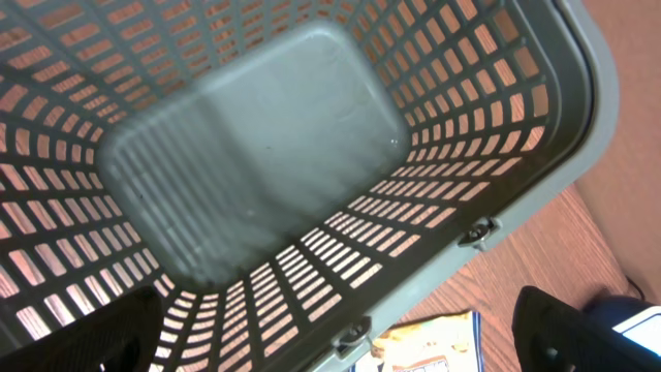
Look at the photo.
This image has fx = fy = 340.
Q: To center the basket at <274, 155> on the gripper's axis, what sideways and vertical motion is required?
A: left: 7.4 cm; down: 8.1 cm
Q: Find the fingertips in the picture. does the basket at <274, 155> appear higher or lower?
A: higher
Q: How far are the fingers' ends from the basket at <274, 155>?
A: 35.1 cm
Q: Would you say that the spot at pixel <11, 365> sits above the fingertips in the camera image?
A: no
